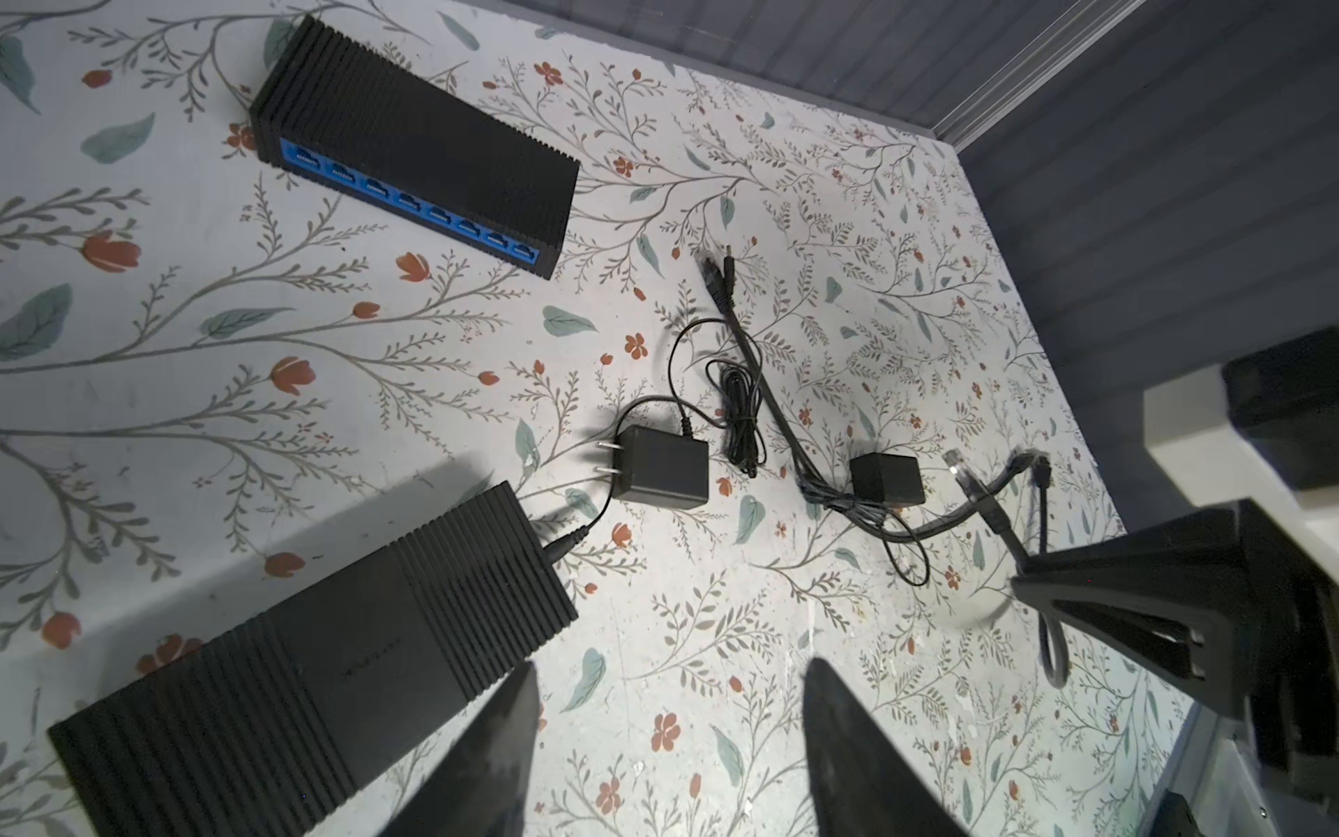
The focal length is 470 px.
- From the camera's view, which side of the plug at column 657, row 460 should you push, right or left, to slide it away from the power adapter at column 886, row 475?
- right
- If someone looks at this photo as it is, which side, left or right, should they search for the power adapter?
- right
